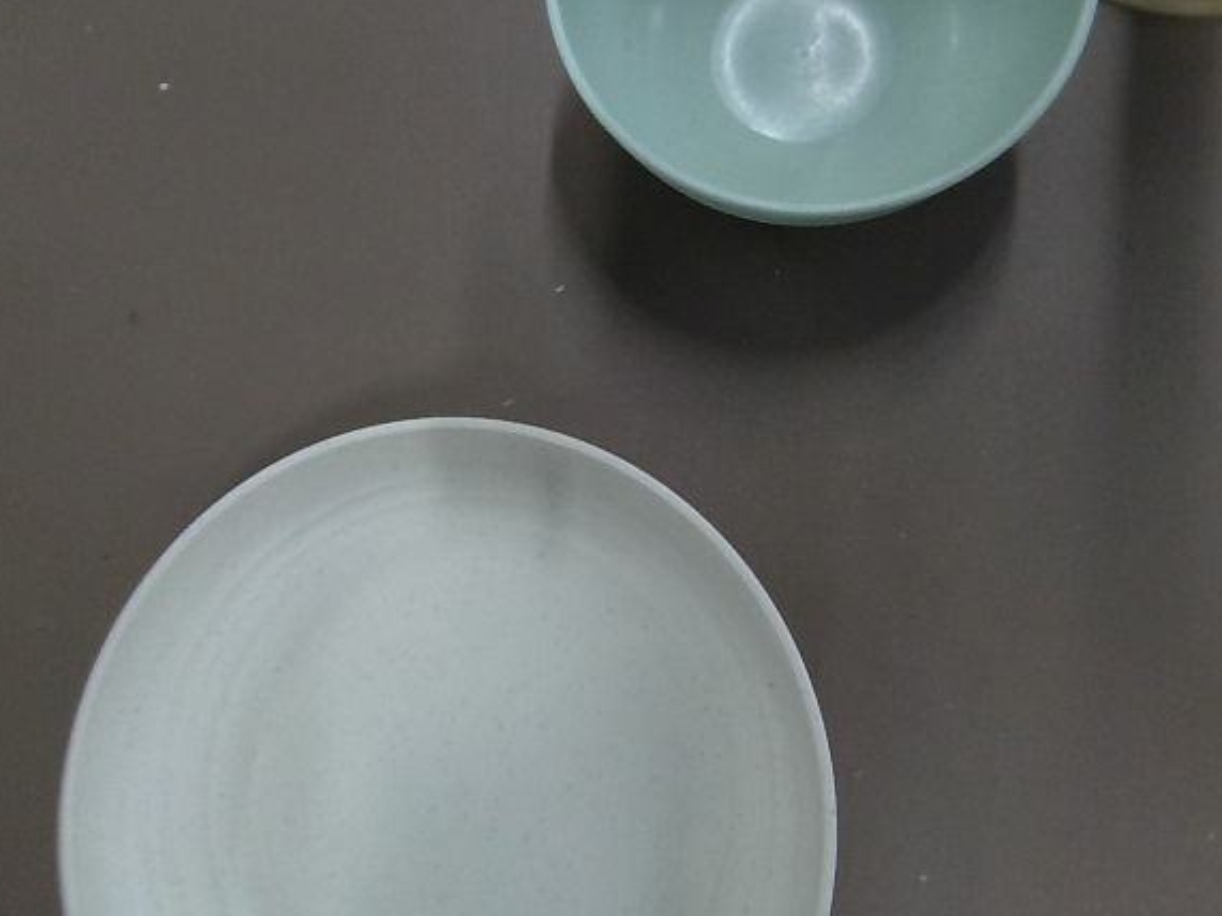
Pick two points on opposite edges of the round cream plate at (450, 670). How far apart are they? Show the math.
Actual size ≈ 18.4 cm
Edge pixels: (95, 667), (803, 667)
Apparent size = 803 − 95 = 708 px
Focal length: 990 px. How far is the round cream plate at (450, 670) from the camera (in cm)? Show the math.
Depth = focal length × actual size ÷ apparent size = 990 × 18.4 ÷ 708 = 25.7 cm
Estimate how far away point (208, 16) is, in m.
0.315
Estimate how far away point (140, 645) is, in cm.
26.2
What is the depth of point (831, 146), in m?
0.282
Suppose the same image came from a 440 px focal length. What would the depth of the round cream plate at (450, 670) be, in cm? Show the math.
Depth = focal length × actual size ÷ apparent size = 440 × 18.4 ÷ 708 = 11.4 cm
